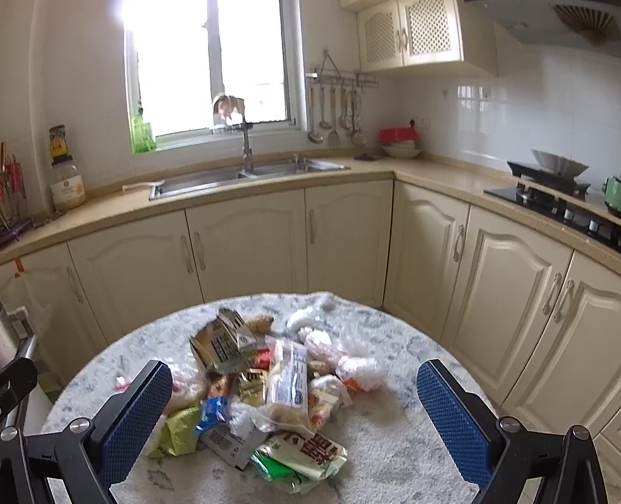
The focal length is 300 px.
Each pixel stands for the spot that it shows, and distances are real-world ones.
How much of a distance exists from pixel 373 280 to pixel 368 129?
963 mm

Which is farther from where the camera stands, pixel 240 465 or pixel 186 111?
pixel 186 111

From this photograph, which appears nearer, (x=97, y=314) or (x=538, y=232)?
(x=538, y=232)

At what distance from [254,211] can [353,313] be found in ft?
2.140

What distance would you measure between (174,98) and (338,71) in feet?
3.045

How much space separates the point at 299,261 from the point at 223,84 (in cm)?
104.5

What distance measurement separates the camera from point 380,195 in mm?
1220

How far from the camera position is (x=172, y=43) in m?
1.147

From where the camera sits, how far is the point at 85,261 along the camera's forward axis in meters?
0.772

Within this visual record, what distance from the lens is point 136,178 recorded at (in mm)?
1227

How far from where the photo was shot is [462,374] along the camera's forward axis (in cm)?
31.9

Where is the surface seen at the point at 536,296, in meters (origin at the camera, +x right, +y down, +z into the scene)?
(0.709, 0.119, 0.718)

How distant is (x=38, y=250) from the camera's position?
0.670 metres

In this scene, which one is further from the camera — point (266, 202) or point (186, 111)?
point (186, 111)

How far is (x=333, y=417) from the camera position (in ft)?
0.922

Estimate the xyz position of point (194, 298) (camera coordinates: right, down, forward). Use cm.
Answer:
(-42.4, 16.8, 101.3)

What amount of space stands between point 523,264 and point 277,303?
2.540 feet

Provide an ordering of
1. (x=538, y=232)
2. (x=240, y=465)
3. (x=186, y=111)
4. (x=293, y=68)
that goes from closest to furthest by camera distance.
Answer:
(x=240, y=465)
(x=538, y=232)
(x=186, y=111)
(x=293, y=68)

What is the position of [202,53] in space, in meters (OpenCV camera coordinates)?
(-0.547, -1.079, 1.248)

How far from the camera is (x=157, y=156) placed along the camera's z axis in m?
1.250

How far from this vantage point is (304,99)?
1.497m

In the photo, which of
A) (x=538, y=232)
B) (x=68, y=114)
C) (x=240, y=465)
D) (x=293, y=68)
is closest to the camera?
(x=240, y=465)

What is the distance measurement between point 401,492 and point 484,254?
2.929 feet
